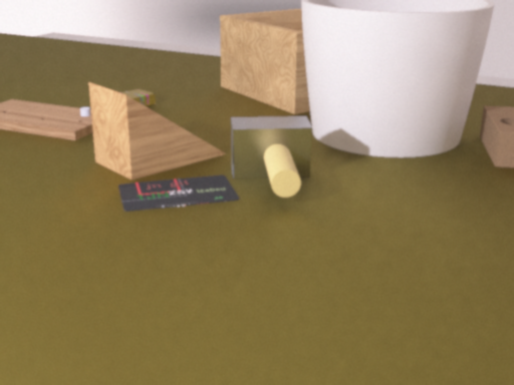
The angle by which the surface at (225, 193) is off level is 0 degrees.
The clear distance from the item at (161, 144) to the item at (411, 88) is 94 mm.
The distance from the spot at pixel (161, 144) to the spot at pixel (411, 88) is 214 mm.
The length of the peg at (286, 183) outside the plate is 59 mm.
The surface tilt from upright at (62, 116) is 90 degrees.
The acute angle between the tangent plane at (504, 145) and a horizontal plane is 89 degrees.
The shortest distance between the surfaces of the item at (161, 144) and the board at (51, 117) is 67 mm.
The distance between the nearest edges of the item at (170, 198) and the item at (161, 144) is 9 mm.
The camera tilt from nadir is 68 degrees.
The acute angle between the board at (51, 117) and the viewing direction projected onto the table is 67 degrees.
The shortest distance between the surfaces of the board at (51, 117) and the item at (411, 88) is 198 mm.
